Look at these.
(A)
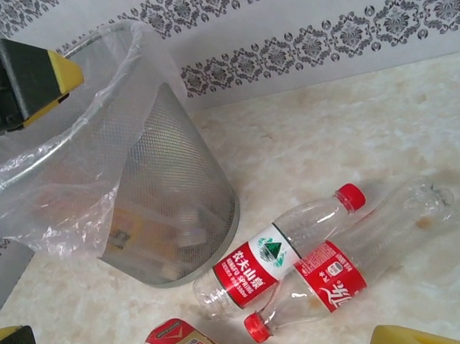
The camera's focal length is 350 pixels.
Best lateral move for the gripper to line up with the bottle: right.
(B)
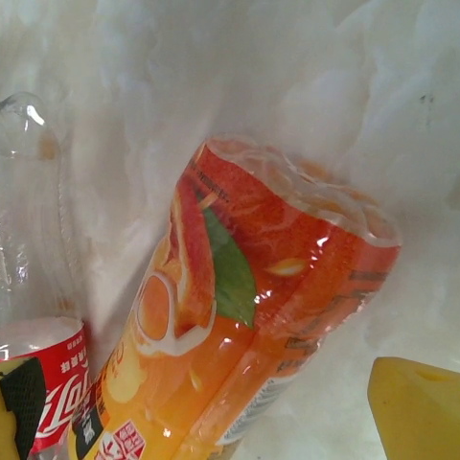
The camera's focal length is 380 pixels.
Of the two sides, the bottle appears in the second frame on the left.
